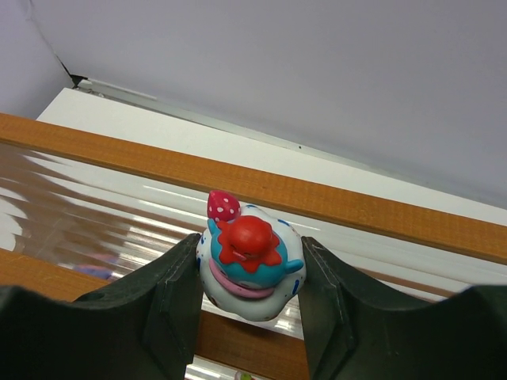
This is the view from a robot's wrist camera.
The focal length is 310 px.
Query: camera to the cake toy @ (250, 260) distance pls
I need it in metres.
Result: 0.097 m
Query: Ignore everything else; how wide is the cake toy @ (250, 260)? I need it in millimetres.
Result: 39 mm
